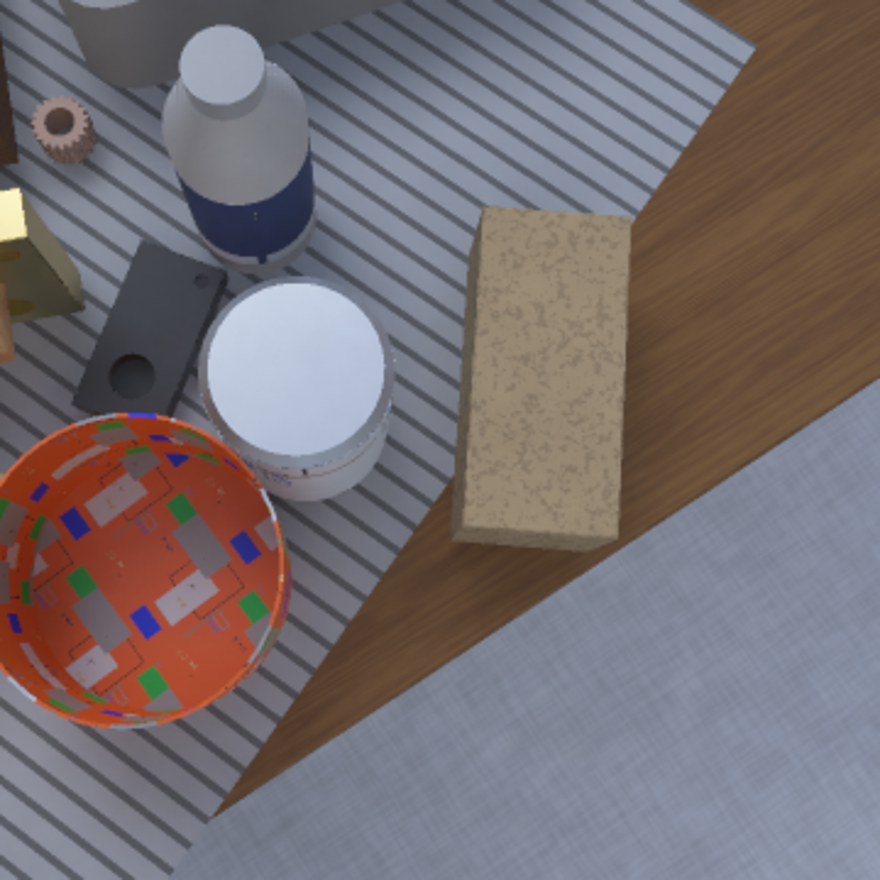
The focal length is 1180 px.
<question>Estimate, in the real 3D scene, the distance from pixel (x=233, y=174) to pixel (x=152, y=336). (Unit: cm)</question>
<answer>~11.4 cm</answer>
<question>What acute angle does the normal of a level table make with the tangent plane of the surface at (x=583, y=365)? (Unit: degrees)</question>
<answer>~90°</answer>
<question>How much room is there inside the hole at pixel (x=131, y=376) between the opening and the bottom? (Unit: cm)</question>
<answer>~1.0 cm</answer>
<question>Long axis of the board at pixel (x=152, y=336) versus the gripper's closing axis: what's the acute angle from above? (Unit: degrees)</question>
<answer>~69°</answer>
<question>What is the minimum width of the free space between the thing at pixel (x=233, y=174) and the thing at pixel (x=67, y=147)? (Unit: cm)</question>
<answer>~5.7 cm</answer>
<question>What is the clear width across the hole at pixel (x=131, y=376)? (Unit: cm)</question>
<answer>~2.1 cm</answer>
